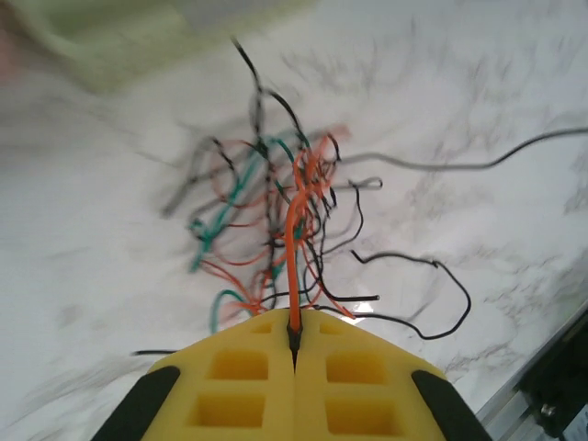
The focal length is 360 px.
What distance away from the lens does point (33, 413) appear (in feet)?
0.724

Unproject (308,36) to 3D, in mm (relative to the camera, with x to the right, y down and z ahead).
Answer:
(13, -154, 300)

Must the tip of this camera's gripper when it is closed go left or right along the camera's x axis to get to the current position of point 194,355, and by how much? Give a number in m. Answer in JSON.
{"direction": "left", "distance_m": 0.020}

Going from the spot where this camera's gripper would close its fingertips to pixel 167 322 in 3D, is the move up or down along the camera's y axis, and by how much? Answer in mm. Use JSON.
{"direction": "down", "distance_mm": 43}

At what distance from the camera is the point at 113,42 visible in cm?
17.2

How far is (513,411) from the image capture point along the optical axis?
14.06 inches

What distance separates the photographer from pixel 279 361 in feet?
0.222

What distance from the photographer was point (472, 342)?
343mm

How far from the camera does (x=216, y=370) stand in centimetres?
7.1

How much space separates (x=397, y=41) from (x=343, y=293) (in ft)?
0.775

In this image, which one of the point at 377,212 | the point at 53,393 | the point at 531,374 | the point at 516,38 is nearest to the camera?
the point at 53,393

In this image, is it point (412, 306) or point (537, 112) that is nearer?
point (412, 306)

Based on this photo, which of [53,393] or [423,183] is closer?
[53,393]

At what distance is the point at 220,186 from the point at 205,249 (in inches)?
1.90

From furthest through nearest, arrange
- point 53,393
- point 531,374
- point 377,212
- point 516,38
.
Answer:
point 516,38 > point 531,374 > point 377,212 > point 53,393

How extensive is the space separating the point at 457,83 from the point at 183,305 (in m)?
0.329

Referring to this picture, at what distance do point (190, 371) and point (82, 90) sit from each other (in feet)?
0.797

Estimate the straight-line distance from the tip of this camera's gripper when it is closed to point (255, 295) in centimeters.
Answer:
18.3

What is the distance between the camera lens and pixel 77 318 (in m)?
0.232

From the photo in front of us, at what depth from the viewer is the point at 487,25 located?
374 mm

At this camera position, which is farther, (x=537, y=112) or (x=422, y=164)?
(x=537, y=112)

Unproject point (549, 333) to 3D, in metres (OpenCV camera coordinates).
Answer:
(0.277, 0.123, 0.381)

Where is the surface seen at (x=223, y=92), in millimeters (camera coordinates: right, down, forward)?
(-52, -97, 273)

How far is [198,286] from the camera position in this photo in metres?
0.259

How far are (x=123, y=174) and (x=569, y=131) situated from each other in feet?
1.546

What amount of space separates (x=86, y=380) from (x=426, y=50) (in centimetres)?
39.3

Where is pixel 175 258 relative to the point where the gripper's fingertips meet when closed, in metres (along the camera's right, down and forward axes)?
(-0.085, -0.002, 0.159)
